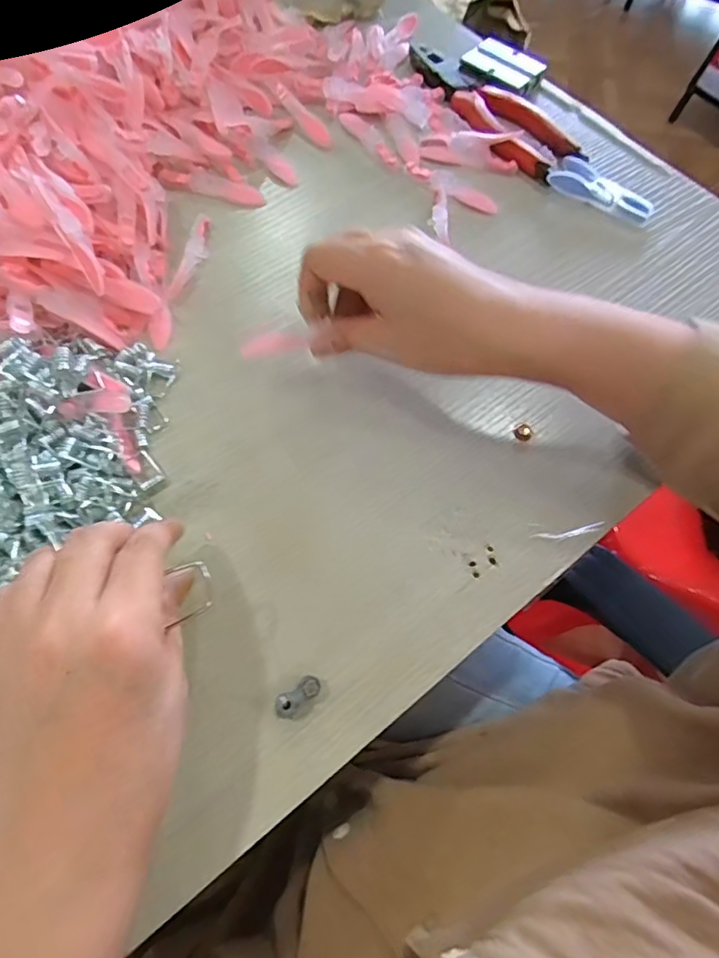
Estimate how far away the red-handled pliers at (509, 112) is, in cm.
45.0
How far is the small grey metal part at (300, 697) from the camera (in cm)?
26.5
